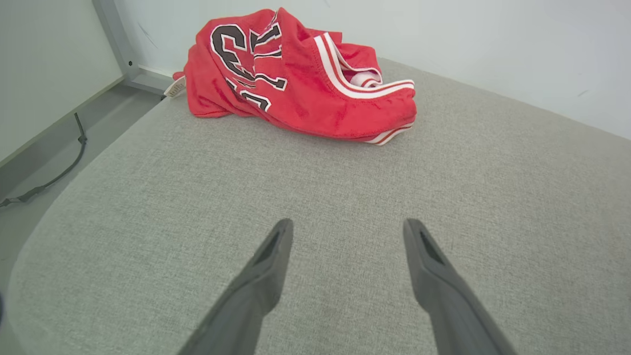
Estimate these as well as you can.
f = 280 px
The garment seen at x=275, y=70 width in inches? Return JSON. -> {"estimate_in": 3.6}
